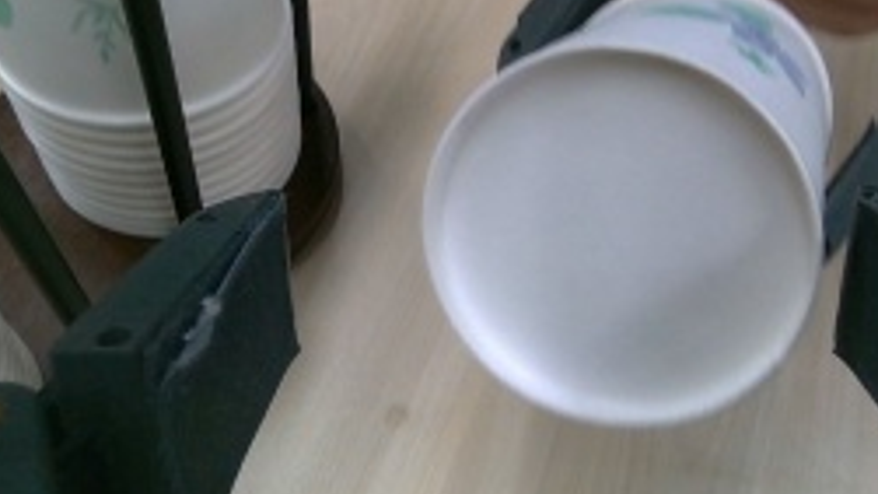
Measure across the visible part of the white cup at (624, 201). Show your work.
Actual span ≈ 5.2 cm
Opposite edges: (425, 201), (820, 201)
Span in the image = 820 - 425 = 395 px
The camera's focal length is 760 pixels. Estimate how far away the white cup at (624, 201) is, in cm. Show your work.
Depth = focal length · actual span / span in the image = 760 · 5.2 / 395 = 10.0 cm
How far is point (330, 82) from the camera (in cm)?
27.5
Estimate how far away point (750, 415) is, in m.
0.23
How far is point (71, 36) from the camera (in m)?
0.16
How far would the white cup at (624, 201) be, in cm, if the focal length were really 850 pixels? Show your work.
Depth = focal length · actual span / span in the image = 850 · 5.2 / 395 = 11.2 cm
